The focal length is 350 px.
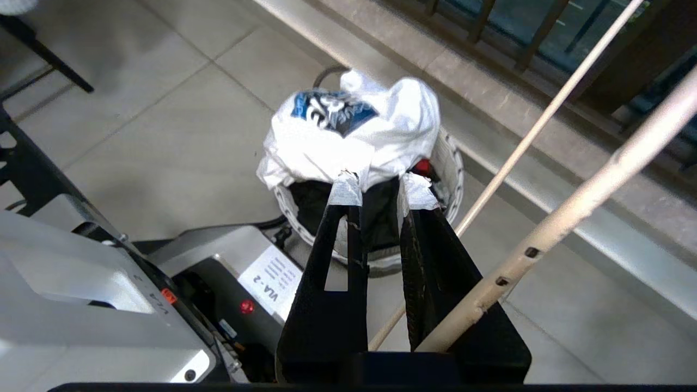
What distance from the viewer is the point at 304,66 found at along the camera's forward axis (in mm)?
1202

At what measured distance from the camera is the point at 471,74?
2.760 feet

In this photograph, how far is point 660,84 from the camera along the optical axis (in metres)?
0.66

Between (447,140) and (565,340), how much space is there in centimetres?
61.3

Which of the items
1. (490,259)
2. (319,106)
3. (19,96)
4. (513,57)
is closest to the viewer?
(319,106)

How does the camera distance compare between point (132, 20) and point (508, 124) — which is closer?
point (508, 124)

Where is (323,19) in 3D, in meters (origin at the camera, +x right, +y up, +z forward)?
(-0.088, 0.530, 1.030)

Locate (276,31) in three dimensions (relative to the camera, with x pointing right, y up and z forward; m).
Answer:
(-0.274, 0.603, 1.254)

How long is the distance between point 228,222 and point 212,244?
29.4 centimetres

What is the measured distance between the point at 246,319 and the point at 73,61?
1188 mm

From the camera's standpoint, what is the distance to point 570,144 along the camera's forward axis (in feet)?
2.52

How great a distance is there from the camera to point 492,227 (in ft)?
3.27

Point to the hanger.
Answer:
[517, 153]

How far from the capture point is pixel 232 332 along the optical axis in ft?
2.19

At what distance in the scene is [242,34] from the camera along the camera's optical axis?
4.117 ft

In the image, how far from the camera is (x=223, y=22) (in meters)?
1.28

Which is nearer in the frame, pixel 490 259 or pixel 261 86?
pixel 490 259

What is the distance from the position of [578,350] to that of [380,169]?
70.1cm
